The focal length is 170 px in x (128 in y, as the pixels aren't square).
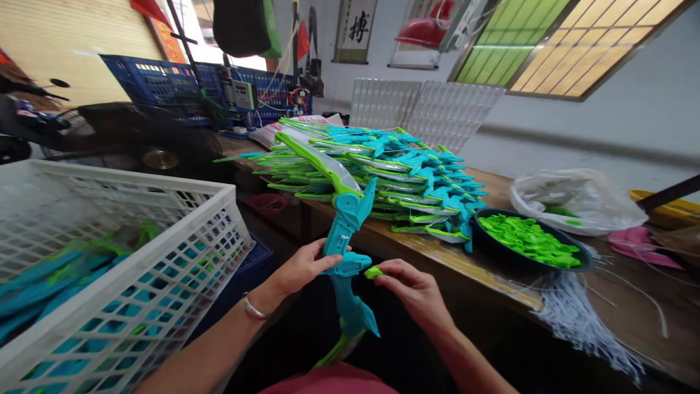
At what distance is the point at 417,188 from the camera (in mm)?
544

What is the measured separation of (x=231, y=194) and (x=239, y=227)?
0.677ft

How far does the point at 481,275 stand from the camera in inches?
18.69

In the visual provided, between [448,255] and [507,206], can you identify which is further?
[507,206]

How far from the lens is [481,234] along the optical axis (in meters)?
0.541

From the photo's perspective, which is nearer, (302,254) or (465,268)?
(302,254)

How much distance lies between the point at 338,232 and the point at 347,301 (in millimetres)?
188

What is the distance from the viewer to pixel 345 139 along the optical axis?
569mm

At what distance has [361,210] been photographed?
11.78 inches

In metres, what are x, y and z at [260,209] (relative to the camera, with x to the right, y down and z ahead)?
(-0.708, 0.135, 1.503)

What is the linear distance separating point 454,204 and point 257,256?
0.808 m

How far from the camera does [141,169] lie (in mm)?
808

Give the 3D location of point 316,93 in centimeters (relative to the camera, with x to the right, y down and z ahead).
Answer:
(-21.2, -112.9, 141.7)

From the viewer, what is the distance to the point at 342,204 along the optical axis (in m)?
0.291

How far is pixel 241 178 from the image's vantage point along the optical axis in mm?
1579

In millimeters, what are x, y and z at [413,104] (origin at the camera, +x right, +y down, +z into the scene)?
(379, -648, 917)

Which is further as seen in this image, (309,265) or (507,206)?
(507,206)

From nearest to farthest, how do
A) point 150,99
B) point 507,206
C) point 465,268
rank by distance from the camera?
point 465,268 → point 507,206 → point 150,99

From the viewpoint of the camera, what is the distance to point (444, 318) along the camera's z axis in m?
0.242

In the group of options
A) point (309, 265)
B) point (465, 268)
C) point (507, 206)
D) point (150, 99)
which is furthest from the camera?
point (150, 99)

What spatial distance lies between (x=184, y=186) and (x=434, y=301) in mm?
720

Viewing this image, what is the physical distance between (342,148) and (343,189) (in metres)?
0.247

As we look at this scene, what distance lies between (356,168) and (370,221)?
0.793 ft
